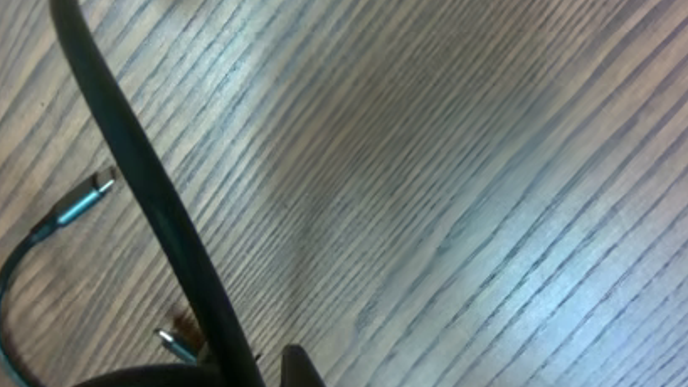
Question: What's the camera depth reading for pixel (147, 39)? Reply in plain English.
Answer: Roughly 197 millimetres.

Question: How far back from the lens is pixel (443, 150)? Reply in plain English.
Answer: Maybe 216 millimetres.

Question: How far away does pixel (118, 337) sit from the point where this was shot? Reply in plain English.
Answer: About 231 millimetres.

Question: Using depth, how far is pixel (572, 26) from pixel (391, 196)? Reply in plain English.
Answer: I'd say 90 millimetres.

Question: please estimate depth for pixel (300, 27)
Reply in plain English.
Answer: Maybe 200 millimetres.

